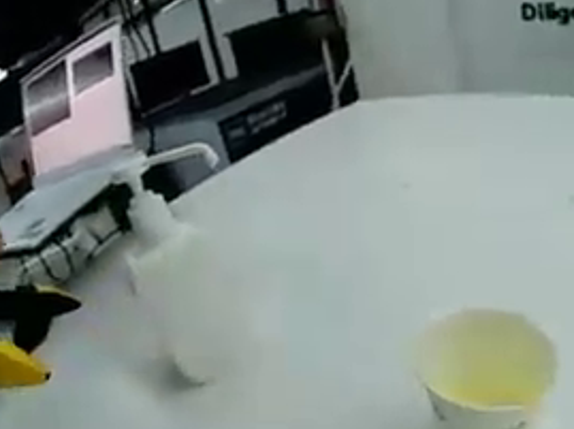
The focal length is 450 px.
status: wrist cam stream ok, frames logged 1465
The light paper cup near (487, 385) is how far from the camera? Answer in mm. Just the number. 215
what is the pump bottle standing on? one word Table
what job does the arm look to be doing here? Possibly handling a pump bottle or cup
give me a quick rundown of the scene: A white pump bottle and a pale cup with a yellowish inside stand on a white surface. Black and yellow gripper parts poke in at the left edge. An open laptop and some dark equipment are behind, and the image is rather blurry.
Can you measure the light paper cup near (487, 385) to the spot at (199, 208)? Answer in mm. Just the number. 663
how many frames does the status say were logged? 1465 frames
